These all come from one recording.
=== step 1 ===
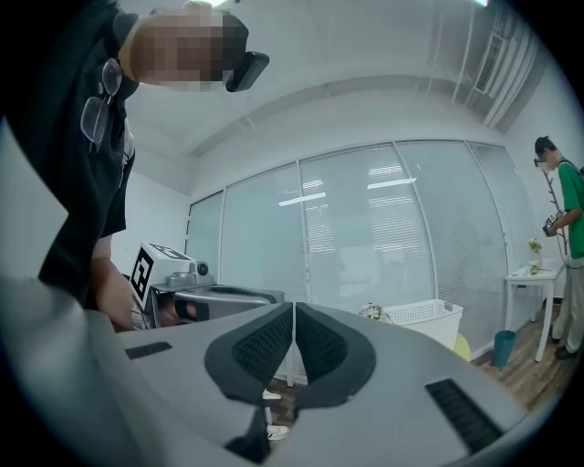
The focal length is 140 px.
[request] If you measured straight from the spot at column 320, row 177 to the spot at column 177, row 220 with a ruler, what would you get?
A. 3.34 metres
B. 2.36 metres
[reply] B. 2.36 metres
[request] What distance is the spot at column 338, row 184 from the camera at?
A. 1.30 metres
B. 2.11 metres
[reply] A. 1.30 metres
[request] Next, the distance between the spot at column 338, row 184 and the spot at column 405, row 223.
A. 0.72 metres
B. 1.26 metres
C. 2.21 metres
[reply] A. 0.72 metres
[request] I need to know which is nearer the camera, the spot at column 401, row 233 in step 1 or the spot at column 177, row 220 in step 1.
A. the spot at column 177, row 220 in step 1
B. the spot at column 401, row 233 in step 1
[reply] B. the spot at column 401, row 233 in step 1
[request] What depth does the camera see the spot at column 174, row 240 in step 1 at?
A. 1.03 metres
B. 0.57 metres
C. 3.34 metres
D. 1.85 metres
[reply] D. 1.85 metres
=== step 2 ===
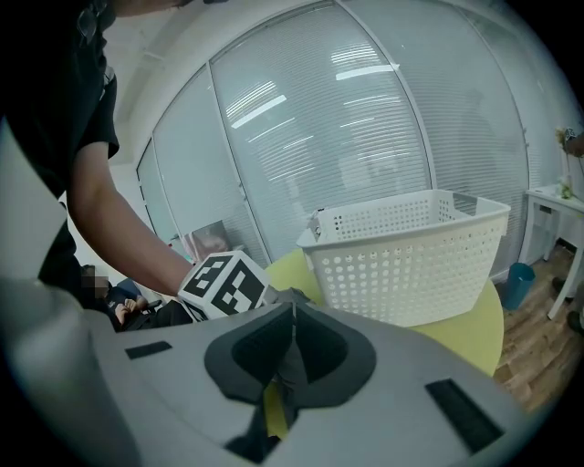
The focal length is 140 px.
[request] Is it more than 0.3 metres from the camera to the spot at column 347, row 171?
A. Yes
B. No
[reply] A. Yes
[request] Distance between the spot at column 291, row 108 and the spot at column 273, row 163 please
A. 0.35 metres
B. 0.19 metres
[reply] A. 0.35 metres
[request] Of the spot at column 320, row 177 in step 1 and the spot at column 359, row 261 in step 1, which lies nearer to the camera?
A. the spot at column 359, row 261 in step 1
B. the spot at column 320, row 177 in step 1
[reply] A. the spot at column 359, row 261 in step 1
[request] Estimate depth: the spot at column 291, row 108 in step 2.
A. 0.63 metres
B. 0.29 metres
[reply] A. 0.63 metres
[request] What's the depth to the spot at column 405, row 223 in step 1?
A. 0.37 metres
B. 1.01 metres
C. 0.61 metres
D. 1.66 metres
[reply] B. 1.01 metres
